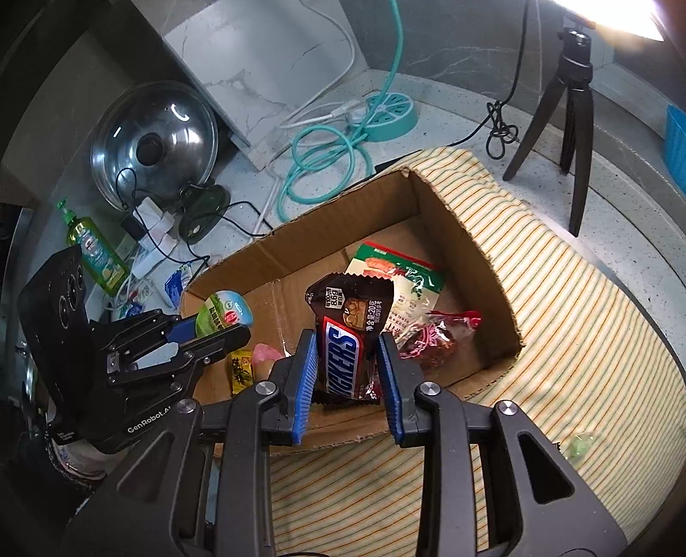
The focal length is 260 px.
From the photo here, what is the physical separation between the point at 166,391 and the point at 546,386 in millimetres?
259

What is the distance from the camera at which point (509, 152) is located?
281 millimetres

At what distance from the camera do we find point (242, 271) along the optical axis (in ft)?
0.812

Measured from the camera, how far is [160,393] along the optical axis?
11.3cm

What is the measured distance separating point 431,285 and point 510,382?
0.103 m

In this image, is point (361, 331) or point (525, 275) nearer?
point (361, 331)

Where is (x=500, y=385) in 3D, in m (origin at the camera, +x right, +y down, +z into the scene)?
(0.118, 0.086, 0.159)

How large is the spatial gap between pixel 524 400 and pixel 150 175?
2.185ft

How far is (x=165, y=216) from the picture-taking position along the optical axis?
1.466 ft

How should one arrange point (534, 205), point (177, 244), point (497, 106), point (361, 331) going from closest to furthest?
point (361, 331) → point (497, 106) → point (534, 205) → point (177, 244)

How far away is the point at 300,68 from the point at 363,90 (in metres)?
0.145

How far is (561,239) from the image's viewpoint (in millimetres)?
194

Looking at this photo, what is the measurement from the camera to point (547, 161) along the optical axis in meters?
0.254

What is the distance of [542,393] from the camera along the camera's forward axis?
142mm

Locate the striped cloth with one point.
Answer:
(579,343)

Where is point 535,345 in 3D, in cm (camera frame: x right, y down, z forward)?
(15.0, 5.8, 16.1)

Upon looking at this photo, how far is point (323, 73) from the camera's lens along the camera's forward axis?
0.398 meters

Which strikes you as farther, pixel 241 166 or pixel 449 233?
pixel 241 166
